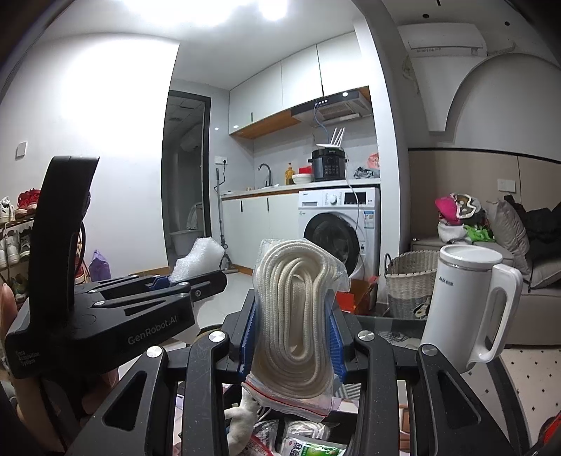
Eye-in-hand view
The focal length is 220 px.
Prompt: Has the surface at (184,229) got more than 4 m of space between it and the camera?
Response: No.

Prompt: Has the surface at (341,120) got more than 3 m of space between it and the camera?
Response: No.

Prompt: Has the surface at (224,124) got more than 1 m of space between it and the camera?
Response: Yes.

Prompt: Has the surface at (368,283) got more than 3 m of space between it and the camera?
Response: No.

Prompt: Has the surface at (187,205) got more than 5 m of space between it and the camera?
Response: No.

